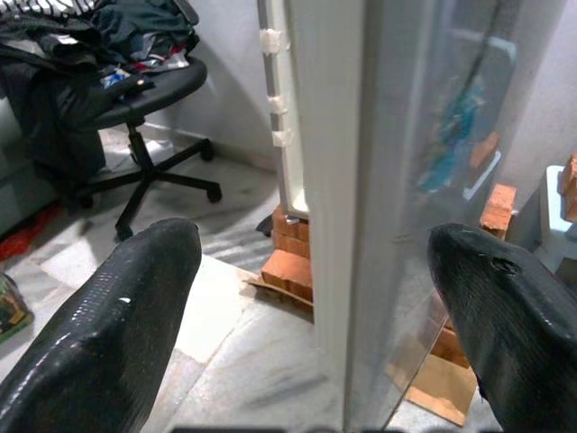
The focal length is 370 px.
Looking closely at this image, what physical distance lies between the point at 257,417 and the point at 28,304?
0.784 meters

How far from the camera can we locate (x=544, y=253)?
77.4 centimetres

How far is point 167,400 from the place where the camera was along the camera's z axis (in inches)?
32.93

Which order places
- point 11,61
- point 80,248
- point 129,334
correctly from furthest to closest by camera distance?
point 80,248
point 11,61
point 129,334

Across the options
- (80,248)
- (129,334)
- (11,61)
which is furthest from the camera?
(80,248)

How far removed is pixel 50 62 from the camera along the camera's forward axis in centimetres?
89.9

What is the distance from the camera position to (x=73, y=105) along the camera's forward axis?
3.047 feet

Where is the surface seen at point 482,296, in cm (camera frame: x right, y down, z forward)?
(3.9, 1.6, 7.4)

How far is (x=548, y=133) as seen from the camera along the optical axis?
0.892 m

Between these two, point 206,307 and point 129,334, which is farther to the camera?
point 206,307

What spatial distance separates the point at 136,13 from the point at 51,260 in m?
0.826

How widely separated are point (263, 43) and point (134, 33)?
1.842 feet

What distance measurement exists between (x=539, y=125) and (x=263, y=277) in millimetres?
808

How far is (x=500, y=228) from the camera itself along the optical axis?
857 millimetres

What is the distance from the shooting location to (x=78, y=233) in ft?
4.258

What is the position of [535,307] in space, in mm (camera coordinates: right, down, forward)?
(42, 15, 61)

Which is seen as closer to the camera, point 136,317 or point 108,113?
point 136,317

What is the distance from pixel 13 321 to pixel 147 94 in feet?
2.374

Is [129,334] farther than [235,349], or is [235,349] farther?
[235,349]

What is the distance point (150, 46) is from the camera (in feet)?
3.454

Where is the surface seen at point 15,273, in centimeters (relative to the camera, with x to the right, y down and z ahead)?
(-89.0, 17.6, 118.1)

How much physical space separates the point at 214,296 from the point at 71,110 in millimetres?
615

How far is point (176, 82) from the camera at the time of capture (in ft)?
3.502
